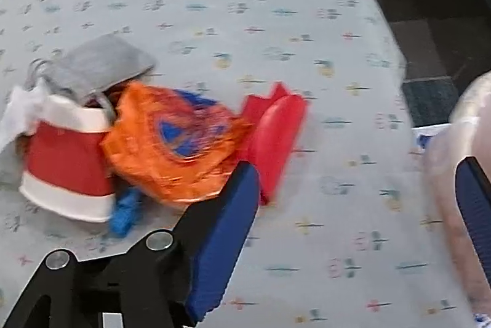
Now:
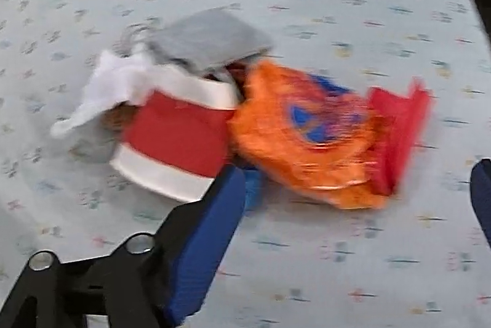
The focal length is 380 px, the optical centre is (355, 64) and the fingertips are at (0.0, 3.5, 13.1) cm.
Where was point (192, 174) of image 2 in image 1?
[80, 195]
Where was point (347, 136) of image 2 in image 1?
[208, 148]
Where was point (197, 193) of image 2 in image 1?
[92, 209]
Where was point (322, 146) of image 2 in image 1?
[188, 159]
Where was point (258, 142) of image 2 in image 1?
[127, 161]
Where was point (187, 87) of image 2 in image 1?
[62, 115]
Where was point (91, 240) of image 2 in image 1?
[17, 260]
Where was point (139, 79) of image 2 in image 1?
[36, 110]
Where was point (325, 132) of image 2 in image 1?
[192, 146]
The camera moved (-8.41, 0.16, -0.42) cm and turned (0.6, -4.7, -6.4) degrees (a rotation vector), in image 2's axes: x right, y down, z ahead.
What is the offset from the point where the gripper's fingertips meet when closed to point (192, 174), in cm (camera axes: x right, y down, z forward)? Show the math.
In image 1: (80, 195)
Lens distortion: too large to triangulate
Depth by eye ≈ 23.1 cm
Right of the camera ≈ -11.0 cm
Down from the camera ≈ 7.4 cm
Offset = (right, down, depth) − fingertips = (-11.0, 7.4, 23.1) − (0.0, 3.5, 13.1) = (-11.0, 3.9, 10.0) cm
Would the fingertips close on that exact spot? no
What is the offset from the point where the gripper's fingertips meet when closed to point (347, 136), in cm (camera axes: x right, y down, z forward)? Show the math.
In image 1: (208, 148)
Lens distortion: too large to triangulate
Depth by eye ≈ 26.4 cm
Right of the camera = (x − centre x) × depth / focal length = (347 − 355) × 26.4 / 380 = -0.6 cm
Down from the camera = (y − centre y) × depth / focal length = (136 − 64) × 26.4 / 380 = 5.0 cm
Offset = (right, down, depth) − fingertips = (-0.6, 5.0, 26.4) − (0.0, 3.5, 13.1) = (-0.6, 1.5, 13.3) cm
Would the fingertips close on that exact spot? no
